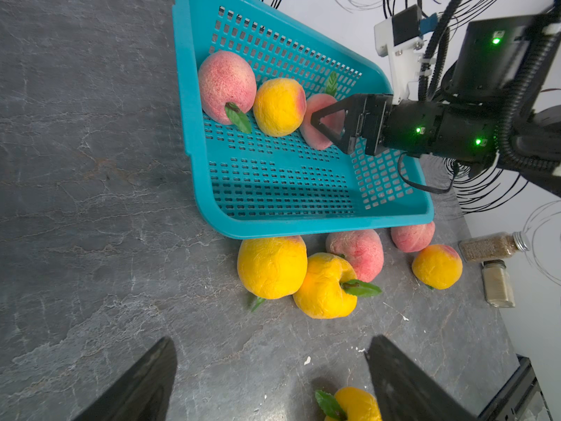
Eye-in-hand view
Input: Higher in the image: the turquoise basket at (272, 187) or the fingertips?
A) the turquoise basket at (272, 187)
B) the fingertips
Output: A
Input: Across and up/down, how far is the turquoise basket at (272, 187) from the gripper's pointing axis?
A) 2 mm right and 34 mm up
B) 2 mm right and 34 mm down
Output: B
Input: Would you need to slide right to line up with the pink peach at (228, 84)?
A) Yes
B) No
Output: B
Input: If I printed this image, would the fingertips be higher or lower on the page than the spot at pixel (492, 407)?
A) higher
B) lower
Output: A
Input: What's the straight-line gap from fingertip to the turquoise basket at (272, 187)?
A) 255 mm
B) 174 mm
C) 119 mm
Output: A
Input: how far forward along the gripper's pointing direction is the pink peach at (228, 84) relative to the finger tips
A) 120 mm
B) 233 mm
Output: B
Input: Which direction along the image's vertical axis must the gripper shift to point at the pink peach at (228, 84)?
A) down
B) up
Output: B
